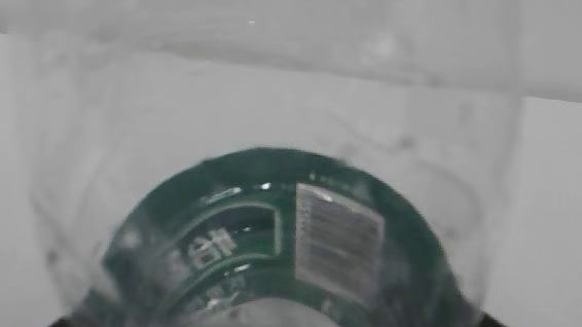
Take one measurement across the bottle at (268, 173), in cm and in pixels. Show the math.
Actual size ≈ 25.3 cm
Edges: (31, 173), (506, 173)
Apparent size = 506 - 31 = 475 px
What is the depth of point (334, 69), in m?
0.40
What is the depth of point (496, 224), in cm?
24.8
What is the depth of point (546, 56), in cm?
37.5
